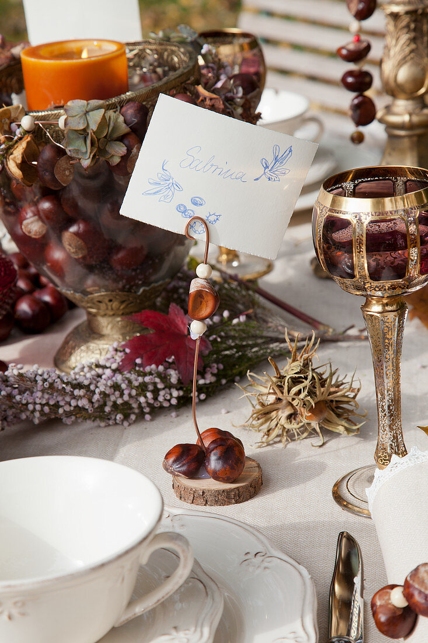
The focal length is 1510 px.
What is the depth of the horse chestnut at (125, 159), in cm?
99.3
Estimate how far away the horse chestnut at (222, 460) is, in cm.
94.2
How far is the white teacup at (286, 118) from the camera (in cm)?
159.0
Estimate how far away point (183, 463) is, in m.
0.948
